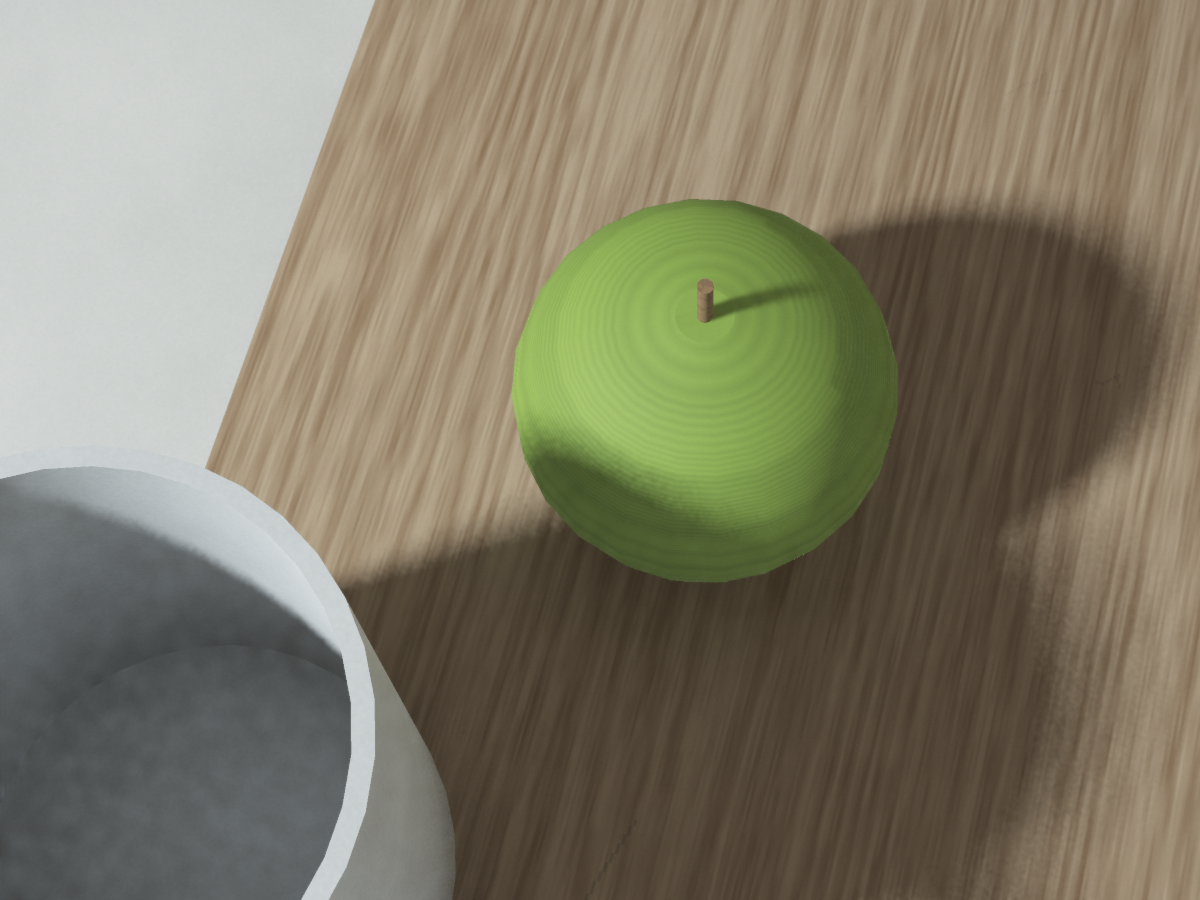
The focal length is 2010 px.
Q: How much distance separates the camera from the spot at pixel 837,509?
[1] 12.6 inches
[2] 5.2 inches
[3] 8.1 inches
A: 1
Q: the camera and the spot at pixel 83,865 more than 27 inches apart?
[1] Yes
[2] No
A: 2
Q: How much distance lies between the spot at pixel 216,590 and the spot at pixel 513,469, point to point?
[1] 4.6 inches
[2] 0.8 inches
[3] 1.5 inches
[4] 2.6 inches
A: 4
